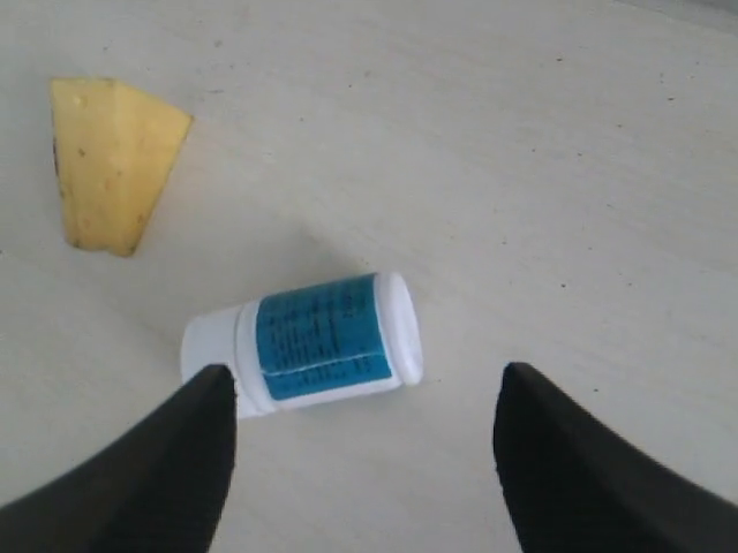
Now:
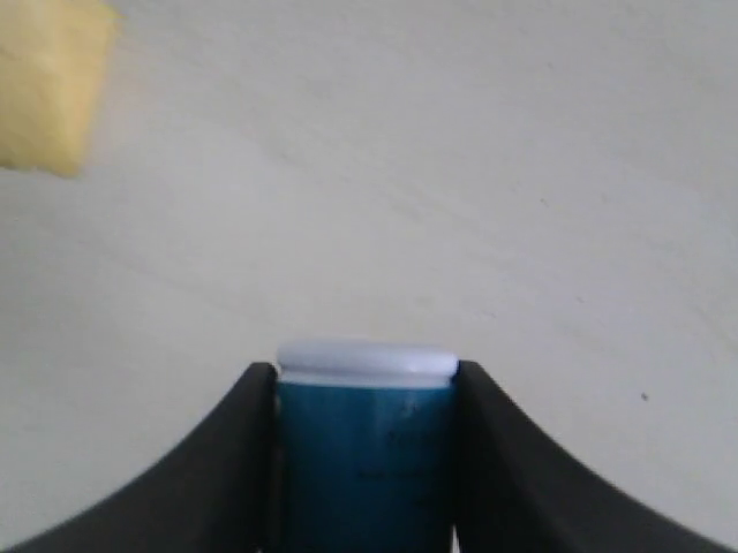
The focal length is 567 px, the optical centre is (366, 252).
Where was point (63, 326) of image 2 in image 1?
[87, 392]
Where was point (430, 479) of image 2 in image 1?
moved
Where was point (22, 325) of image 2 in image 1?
[54, 389]
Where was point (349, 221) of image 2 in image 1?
hidden
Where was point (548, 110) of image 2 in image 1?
[561, 183]
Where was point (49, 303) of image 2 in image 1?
[78, 369]
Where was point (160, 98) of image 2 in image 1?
[192, 180]
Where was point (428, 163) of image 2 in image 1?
[433, 238]
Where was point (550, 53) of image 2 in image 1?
[565, 125]
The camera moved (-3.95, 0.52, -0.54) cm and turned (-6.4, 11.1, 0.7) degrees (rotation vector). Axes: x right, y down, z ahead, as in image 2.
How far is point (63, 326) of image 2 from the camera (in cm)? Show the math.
In image 1: (87, 392)
Lens distortion: small
Without the rotation = (87, 392) rotated by (6.4, -11.1, -0.7) degrees = (-55, 344)
Disparity in x = -55 - 63 = -118 px
Pixels from centre = -55 - 366 = -421 px
Depth = (focal length * move right - pixels from centre * move ahead) / disparity = (567 * (-3.95) - (-421) * (-0.54)) / (-118) = (-2239.65 - 227.34) / (-118) = -2466.99 / (-118) = 20.9 cm
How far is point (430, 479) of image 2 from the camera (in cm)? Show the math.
In image 1: it moved, so can't triangulate
Depth by eye: about 9.5 cm
